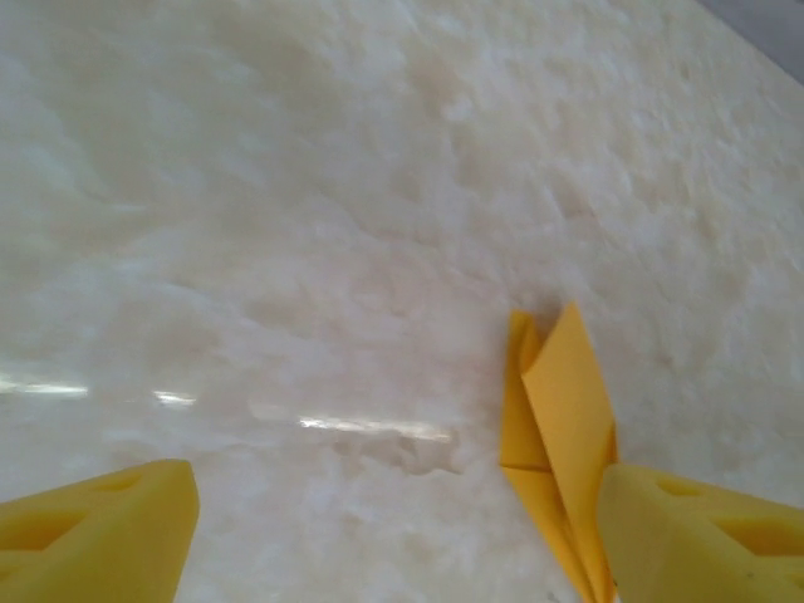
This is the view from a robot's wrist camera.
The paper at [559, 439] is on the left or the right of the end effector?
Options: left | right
right

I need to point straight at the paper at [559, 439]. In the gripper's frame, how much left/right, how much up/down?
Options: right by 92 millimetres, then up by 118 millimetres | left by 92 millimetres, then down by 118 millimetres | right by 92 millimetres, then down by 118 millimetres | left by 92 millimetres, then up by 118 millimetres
right by 92 millimetres, then down by 118 millimetres

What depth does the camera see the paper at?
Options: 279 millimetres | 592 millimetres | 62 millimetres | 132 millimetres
279 millimetres

